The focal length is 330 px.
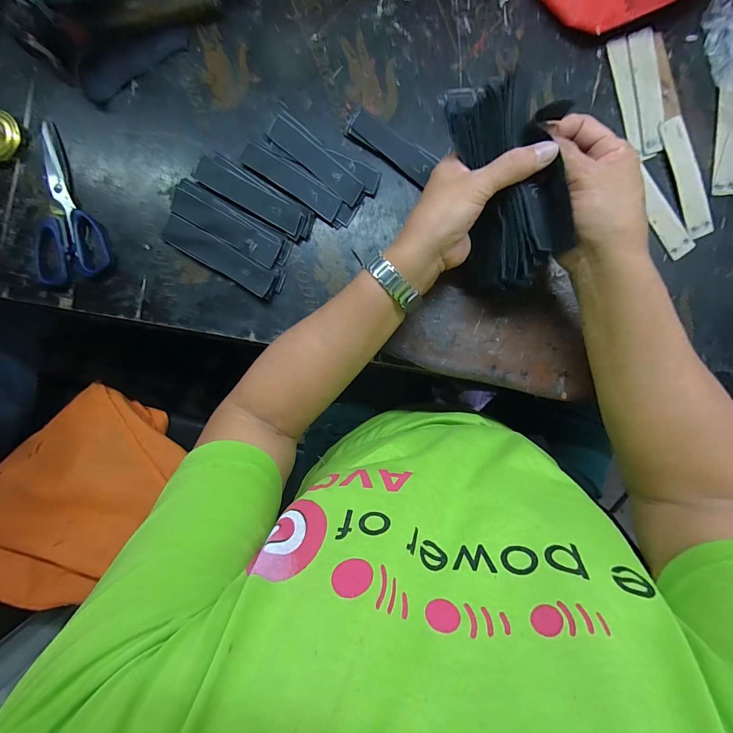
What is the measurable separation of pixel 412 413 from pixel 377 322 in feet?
0.546

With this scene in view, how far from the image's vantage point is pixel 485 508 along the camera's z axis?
233 millimetres

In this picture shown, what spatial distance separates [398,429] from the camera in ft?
1.218

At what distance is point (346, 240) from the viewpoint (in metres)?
0.359

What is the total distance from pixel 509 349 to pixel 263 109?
0.368 metres

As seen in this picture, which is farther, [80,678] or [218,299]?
[218,299]

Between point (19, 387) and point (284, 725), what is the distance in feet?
2.326

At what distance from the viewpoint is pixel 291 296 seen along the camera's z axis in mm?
365

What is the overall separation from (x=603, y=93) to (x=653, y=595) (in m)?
0.447

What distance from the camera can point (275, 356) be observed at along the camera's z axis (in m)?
0.293

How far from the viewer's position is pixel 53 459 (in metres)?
0.520

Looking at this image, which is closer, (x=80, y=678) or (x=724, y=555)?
(x=80, y=678)

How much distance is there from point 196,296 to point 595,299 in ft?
1.266

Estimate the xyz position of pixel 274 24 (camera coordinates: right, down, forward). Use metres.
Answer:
(-0.102, -0.379, 0.368)

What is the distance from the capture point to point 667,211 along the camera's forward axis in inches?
13.22

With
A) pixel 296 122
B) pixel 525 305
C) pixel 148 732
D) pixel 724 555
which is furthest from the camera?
pixel 296 122

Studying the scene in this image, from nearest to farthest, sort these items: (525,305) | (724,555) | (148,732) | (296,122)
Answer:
1. (148,732)
2. (724,555)
3. (525,305)
4. (296,122)

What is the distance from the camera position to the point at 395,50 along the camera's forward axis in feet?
1.175

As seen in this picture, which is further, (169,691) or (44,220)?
(44,220)

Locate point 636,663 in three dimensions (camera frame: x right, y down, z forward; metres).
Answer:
(0.121, 0.133, 0.149)

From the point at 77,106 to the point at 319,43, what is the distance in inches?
10.85

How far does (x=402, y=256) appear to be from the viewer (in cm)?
26.2

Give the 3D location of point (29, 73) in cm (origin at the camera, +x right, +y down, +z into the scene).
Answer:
(-37.4, -32.5, 36.9)
